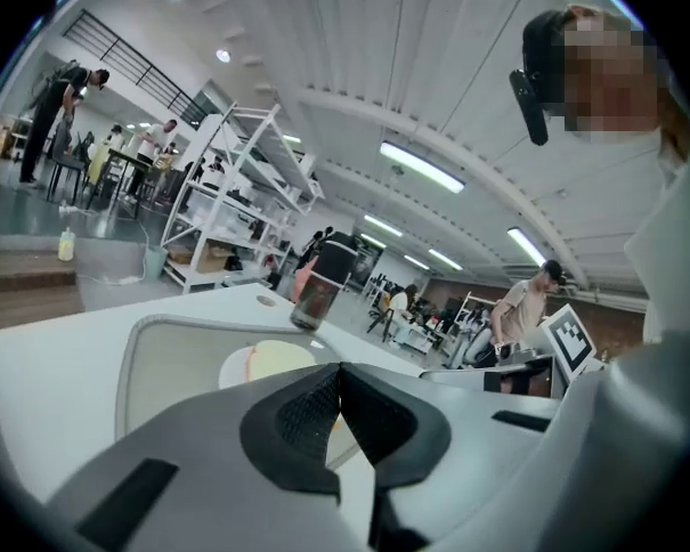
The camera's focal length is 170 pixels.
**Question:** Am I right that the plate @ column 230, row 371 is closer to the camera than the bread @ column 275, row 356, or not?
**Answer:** yes

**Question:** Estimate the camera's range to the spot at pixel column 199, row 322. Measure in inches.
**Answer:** The camera is 8.6 inches from the spot at pixel column 199, row 322.

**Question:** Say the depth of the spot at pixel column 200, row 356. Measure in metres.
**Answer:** Its depth is about 0.171 metres.

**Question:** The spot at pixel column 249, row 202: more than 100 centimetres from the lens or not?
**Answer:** yes

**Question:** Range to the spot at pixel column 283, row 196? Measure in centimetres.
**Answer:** It's roughly 220.1 centimetres from the lens.

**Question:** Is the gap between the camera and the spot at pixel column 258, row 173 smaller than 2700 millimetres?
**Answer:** yes

